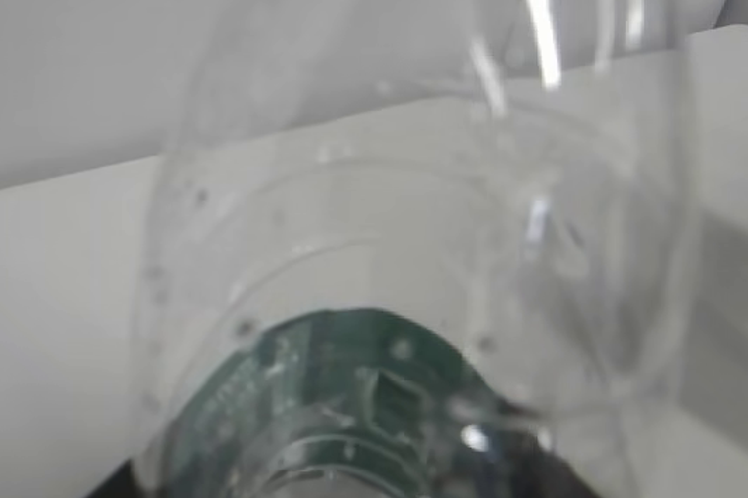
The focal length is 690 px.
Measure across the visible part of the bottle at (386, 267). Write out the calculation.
True size ≈ 23.1 cm
Edge pixels: (143, 267), (692, 267)
Size in pixels = 692 − 143 = 549 px
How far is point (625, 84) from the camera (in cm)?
50.7
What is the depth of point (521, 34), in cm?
48.8
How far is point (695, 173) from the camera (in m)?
0.40
